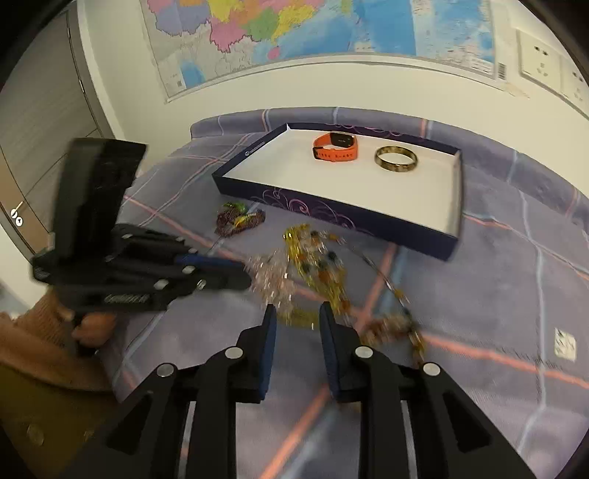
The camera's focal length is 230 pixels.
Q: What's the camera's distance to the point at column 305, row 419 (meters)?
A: 0.115
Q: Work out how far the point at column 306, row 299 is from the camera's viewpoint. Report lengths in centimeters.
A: 17.3
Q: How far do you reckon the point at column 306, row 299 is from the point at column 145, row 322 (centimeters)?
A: 16.3
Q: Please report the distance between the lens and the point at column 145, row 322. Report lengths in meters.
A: 0.184
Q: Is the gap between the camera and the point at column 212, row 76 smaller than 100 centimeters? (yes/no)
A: yes
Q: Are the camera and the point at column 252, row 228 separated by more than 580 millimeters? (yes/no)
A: no
